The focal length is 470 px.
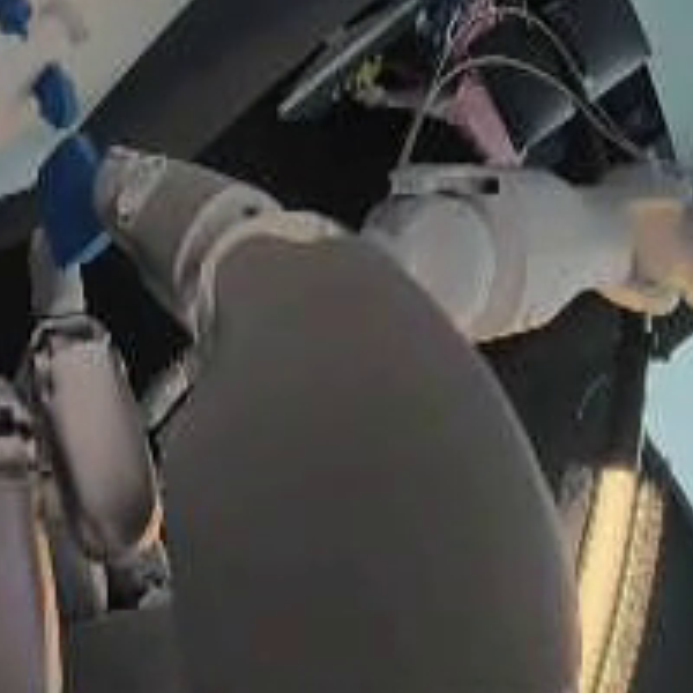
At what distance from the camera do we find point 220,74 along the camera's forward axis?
15.79 inches

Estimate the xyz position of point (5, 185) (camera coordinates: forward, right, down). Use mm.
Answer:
(248, -222, -90)

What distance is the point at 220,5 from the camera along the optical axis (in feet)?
0.878

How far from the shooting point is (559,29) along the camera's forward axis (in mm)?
552

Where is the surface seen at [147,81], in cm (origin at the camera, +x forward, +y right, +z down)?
(29.2, -13.3, -15.3)

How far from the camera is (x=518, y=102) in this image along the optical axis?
1327 millimetres

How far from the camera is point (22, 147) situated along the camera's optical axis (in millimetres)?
223

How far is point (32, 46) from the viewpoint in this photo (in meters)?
0.153

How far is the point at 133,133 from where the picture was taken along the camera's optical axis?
365 mm

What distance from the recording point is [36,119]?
210 millimetres

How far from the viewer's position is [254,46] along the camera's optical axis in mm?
400
